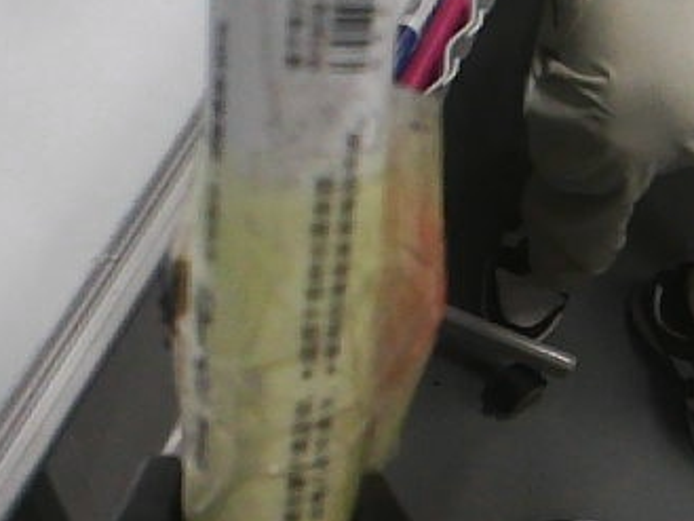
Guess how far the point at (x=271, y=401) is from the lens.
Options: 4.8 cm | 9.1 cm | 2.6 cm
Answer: 9.1 cm
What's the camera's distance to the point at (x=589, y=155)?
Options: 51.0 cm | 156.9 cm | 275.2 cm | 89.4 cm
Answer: 89.4 cm
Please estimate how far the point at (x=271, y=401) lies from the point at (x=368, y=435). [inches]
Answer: 0.6 in
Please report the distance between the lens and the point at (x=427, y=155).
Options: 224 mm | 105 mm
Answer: 105 mm
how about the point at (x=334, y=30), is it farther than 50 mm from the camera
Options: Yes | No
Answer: Yes
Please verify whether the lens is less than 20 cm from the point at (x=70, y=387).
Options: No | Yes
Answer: No
